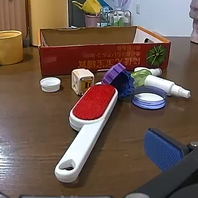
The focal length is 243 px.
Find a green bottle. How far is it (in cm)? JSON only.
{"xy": [138, 77], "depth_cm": 48.3}
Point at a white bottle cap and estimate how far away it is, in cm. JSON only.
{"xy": [50, 85], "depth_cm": 48.3}
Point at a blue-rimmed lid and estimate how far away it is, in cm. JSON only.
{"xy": [149, 97], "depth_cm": 44.8}
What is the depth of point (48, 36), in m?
0.762
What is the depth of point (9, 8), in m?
0.759
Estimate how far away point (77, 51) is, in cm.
55.1
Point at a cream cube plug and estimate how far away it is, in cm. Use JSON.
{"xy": [82, 81], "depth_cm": 45.8}
